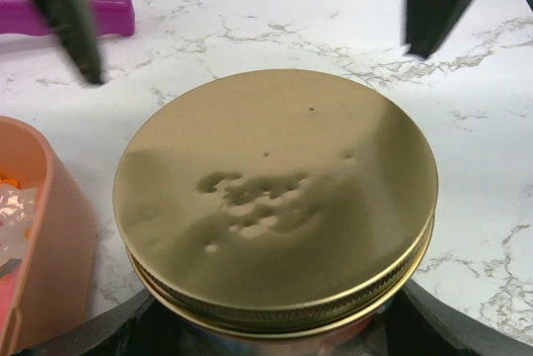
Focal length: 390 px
object width the dented round gold lid:
78 millimeters.
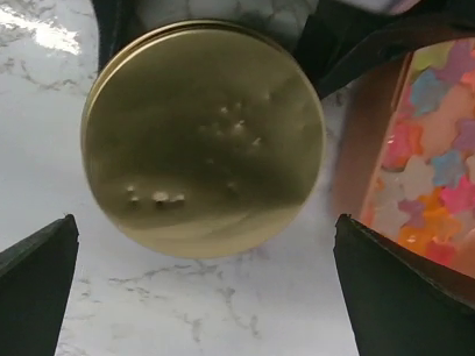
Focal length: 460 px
object width the round gold metal lid:
80 millimeters.
